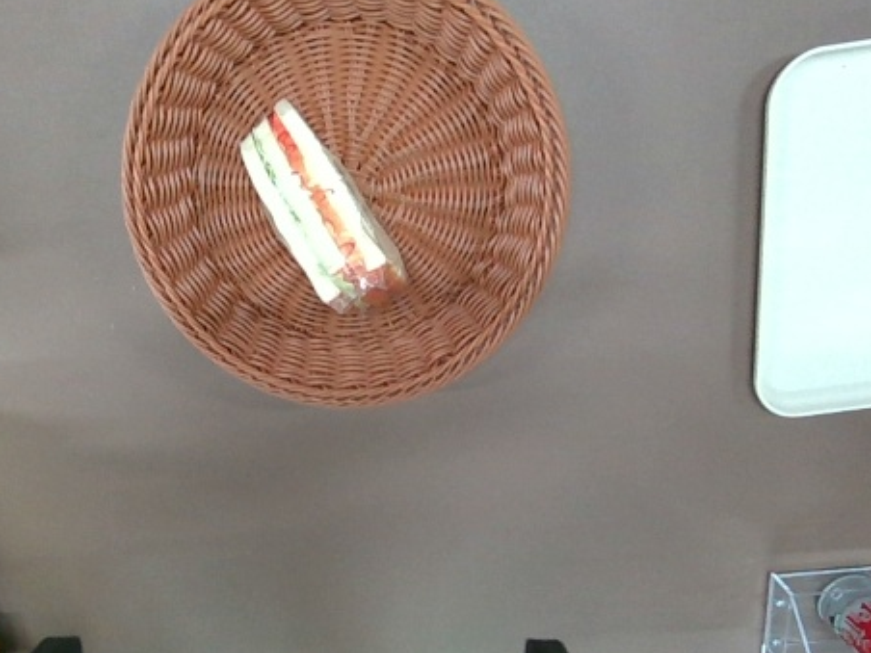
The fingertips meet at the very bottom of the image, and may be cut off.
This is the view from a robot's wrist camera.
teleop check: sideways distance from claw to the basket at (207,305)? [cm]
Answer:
Left 10.0cm.
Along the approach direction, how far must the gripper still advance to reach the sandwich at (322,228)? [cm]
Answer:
Approximately 31.1cm.
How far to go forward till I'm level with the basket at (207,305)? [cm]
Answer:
Approximately 39.5cm.
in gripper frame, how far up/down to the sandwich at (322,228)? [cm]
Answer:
Up 11.3cm.
